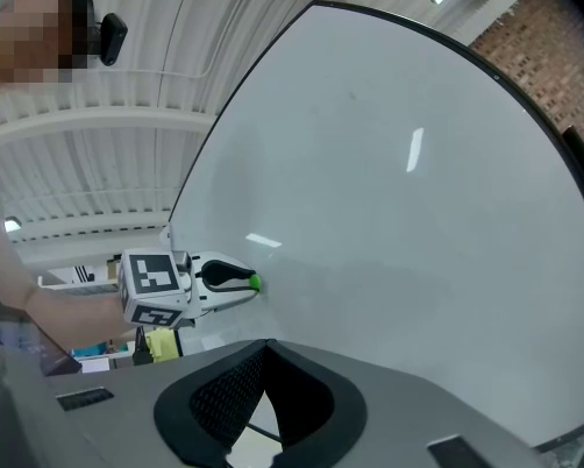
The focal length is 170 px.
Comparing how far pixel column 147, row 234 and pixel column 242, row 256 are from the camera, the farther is pixel column 147, row 234.
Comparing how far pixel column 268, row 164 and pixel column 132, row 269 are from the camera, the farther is pixel column 268, row 164.
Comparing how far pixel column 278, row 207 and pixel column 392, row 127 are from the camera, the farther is pixel column 278, row 207.
